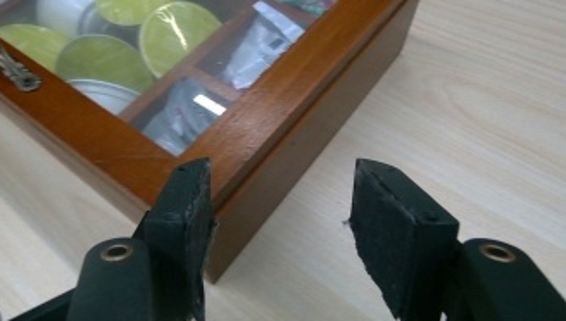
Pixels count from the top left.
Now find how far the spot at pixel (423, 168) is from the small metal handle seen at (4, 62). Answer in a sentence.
I get 214 millimeters.
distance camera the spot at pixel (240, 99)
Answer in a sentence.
That's 153 millimeters.
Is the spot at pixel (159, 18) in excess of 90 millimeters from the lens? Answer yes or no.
Yes.
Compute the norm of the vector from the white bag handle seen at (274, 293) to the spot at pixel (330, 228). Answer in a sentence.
This image doesn't seem to have a white bag handle in it.
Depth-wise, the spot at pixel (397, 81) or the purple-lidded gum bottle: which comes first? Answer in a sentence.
I can't find the purple-lidded gum bottle in this picture.
